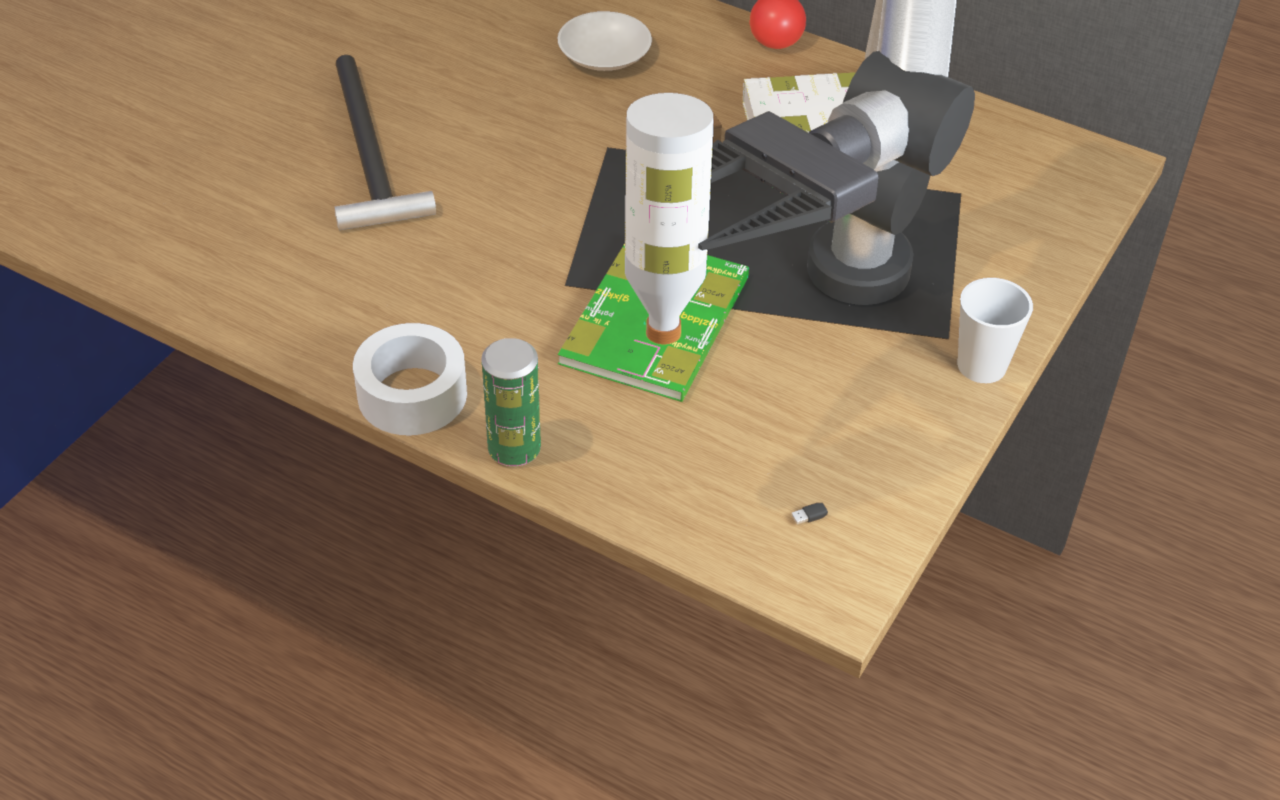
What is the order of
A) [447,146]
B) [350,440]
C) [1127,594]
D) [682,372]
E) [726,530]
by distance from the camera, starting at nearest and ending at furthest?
[726,530]
[682,372]
[447,146]
[1127,594]
[350,440]

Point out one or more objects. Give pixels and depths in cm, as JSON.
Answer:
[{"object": "hammer", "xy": [372, 164], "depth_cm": 198.4}]

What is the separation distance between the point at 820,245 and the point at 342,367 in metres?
0.530

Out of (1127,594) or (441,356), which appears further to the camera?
(1127,594)

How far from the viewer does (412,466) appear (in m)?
2.862

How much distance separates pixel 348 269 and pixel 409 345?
0.569 ft

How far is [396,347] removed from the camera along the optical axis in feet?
5.821

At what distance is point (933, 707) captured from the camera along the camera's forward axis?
2.564 metres

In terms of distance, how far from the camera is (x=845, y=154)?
1499mm

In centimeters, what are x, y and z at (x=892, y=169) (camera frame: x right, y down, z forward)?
(25.7, -23.5, 176.8)

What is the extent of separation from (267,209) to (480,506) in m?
0.940

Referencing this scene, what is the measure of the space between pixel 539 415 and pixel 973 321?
0.445 meters

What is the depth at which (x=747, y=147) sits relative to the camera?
59.69 inches

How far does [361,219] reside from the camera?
1.933 m

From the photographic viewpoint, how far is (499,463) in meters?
1.711

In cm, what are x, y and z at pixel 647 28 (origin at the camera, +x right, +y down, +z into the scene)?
(0.9, -46.6, 217.6)

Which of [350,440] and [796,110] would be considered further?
[350,440]

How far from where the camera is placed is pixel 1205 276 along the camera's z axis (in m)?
3.211
